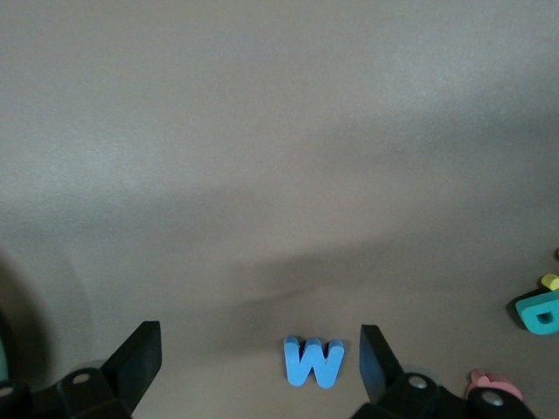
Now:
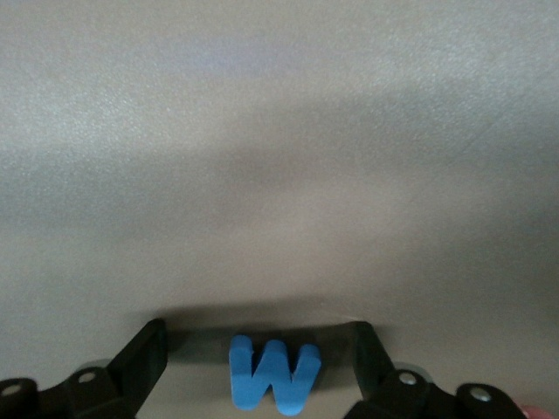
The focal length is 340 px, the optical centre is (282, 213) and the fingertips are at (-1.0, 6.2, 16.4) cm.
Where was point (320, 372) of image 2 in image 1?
[344, 357]
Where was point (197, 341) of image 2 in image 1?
[258, 339]
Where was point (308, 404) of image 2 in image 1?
[338, 380]
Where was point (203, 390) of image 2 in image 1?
[267, 372]
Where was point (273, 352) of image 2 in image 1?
[312, 346]
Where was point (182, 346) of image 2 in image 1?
[244, 342]
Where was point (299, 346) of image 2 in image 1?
[329, 340]
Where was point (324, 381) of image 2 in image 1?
[348, 363]
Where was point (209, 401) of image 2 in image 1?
[272, 380]
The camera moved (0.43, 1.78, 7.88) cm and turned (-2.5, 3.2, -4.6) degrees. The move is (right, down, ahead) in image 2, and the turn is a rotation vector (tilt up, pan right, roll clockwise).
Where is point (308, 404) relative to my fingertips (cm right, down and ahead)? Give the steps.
Same point in image 1: (338, 380)
Lens distortion: small
Without the rotation = (338, 380) rotated by (2.5, -3.2, 4.6) degrees = (305, 364)
Parallax in y = 364 - 404 = -40 px
Pixels from centre = 364 - 213 = 151 px
Depth = (focal length × move down - pixels from centre × move ahead) / parallax = (340 × 1.78 - 151 × 7.88) / (-40) = (605.2 - 1189.88) / (-40) = -584.68 / (-40) = 14.6 cm
Right of the camera = (x - centre x) × depth / focal length = (308 - 282) × 14.6 / 340 = 1.1 cm
Down from the camera = (y - centre y) × depth / focal length = (404 - 213) × 14.6 / 340 = 8.2 cm
Offset = (right, down, depth) - fingertips = (1.1, 8.2, 14.6) - (-1.0, 6.2, 16.4) = (2.1, 2.0, -1.8) cm
Between the fingers? no
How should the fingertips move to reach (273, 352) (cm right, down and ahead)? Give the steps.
Same point in image 1: (312, 346)
Lens distortion: small, but the point shifts too little to triangulate reliably
Estimated depth ≈ 13.8 cm
Right of the camera = (x - centre x) × depth / focal length = (273 - 282) × 13.8 / 340 = -0.4 cm
Down from the camera = (y - centre y) × depth / focal length = (352 - 213) × 13.8 / 340 = 5.6 cm
Offset = (right, down, depth) - fingertips = (-0.4, 5.6, 13.8) - (-1.0, 6.2, 16.4) = (0.6, -0.6, -2.6) cm
Between the fingers? maybe
